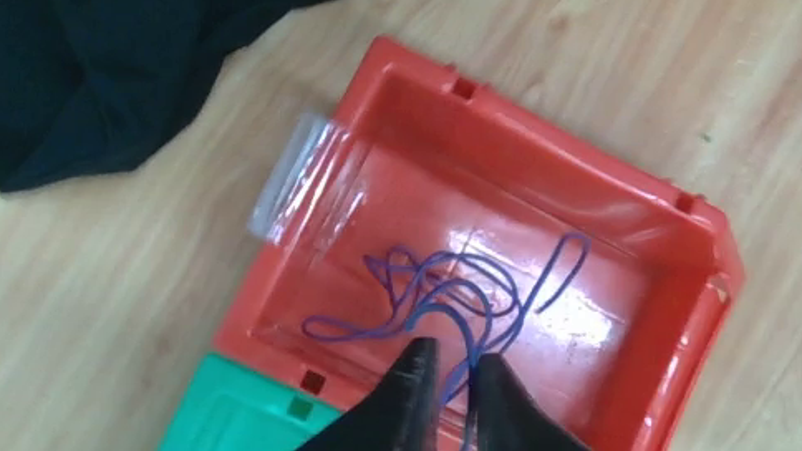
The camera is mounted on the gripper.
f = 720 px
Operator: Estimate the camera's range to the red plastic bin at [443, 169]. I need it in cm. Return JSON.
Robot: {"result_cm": 31.7}
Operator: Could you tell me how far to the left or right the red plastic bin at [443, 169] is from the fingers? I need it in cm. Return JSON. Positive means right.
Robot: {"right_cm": -0.9}
